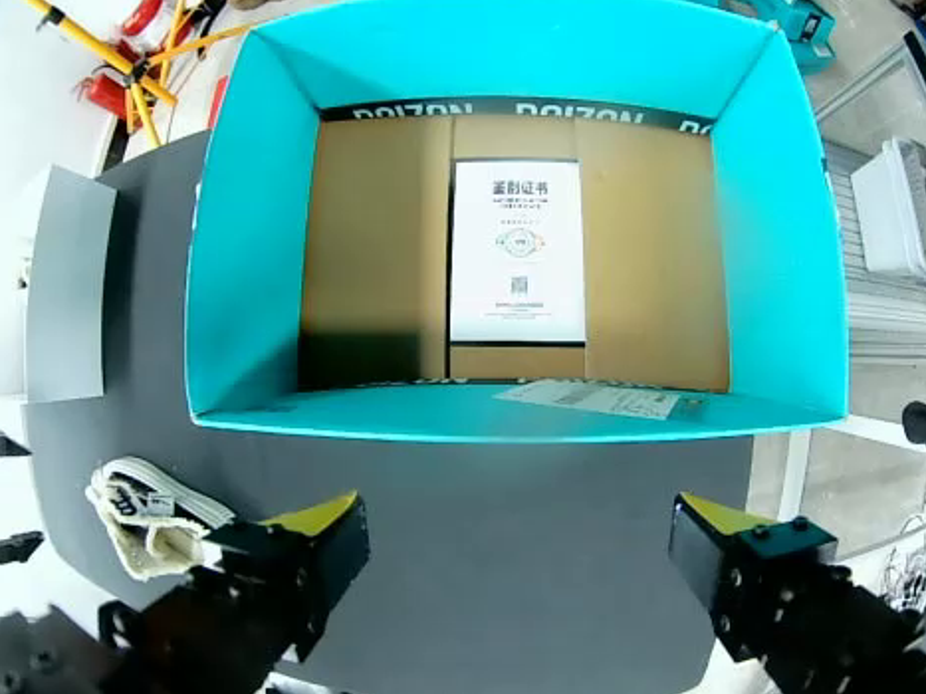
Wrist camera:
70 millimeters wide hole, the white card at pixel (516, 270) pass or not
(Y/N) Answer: N.
